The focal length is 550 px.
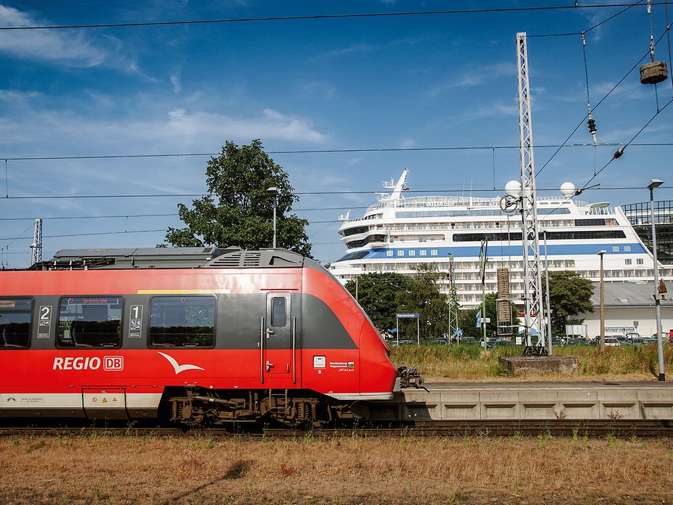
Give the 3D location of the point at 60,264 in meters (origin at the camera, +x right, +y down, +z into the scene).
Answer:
(-6.18, 0.27, 12.21)

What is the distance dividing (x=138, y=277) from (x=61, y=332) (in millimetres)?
1956

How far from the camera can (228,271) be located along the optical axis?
11359 mm

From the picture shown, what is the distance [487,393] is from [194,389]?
6.87m

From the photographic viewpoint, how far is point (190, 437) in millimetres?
11242

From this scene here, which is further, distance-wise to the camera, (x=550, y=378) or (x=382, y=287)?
(x=382, y=287)

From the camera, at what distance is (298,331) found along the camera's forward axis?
36.1 ft

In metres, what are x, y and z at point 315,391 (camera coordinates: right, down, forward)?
(-0.42, 2.85, 11.15)

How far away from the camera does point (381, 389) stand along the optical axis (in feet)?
36.0

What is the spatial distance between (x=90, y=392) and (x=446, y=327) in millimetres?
57440

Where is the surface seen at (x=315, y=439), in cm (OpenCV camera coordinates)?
(-42, 379, 1109)

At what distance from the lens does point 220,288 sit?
11.3m

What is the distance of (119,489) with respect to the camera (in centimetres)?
778

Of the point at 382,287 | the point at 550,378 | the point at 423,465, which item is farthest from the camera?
the point at 382,287

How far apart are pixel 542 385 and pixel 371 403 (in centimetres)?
685

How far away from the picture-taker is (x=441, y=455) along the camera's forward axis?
956 centimetres

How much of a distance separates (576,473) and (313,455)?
169 inches

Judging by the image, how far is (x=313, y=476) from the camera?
8.48 meters

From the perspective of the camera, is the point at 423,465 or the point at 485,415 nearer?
the point at 423,465

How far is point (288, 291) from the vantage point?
1118 centimetres

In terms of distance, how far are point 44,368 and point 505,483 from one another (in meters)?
9.23

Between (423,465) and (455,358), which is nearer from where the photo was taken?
(423,465)

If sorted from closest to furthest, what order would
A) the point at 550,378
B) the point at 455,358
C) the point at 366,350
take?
1. the point at 366,350
2. the point at 550,378
3. the point at 455,358
